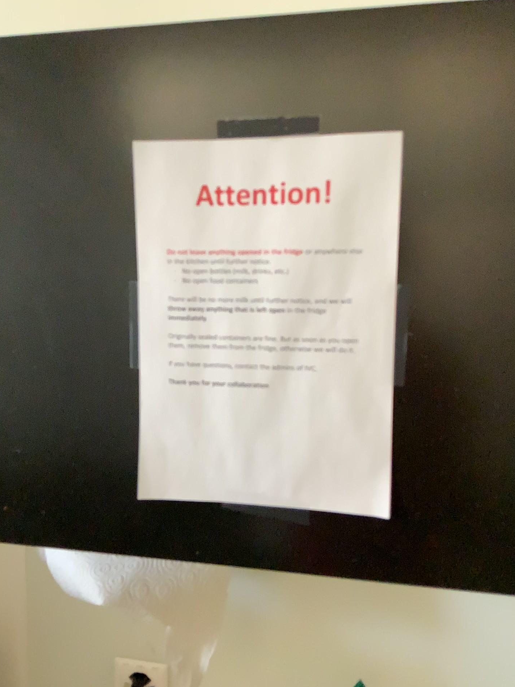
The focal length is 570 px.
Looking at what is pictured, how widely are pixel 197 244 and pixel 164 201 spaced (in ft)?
0.15

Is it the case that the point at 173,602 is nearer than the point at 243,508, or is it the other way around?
the point at 243,508

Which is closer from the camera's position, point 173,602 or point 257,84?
point 257,84

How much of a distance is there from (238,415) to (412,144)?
0.25 m

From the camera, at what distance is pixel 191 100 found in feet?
1.49

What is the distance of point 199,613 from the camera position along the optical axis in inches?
28.0

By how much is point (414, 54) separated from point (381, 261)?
0.15 meters

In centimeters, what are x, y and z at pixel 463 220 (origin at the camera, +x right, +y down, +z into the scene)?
(15, -9, 42)

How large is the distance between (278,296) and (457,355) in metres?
0.15

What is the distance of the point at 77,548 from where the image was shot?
1.83 feet

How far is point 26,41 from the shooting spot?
0.48 metres

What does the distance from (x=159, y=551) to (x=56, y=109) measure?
389 mm

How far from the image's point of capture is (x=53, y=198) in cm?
48

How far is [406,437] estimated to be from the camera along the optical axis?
45 centimetres

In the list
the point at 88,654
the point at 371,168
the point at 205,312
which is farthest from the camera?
the point at 88,654

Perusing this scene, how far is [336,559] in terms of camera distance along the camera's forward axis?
475mm

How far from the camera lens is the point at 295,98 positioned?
44 centimetres

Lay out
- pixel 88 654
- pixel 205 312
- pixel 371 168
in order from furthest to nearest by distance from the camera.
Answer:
pixel 88 654, pixel 205 312, pixel 371 168

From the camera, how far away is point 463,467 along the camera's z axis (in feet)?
1.46

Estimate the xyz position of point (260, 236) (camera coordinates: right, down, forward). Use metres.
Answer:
(0.00, -0.09, 0.46)

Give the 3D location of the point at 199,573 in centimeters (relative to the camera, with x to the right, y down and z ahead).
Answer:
(-7, 28, 71)

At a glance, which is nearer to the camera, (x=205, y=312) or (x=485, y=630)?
(x=205, y=312)

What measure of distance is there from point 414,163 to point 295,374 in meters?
0.19
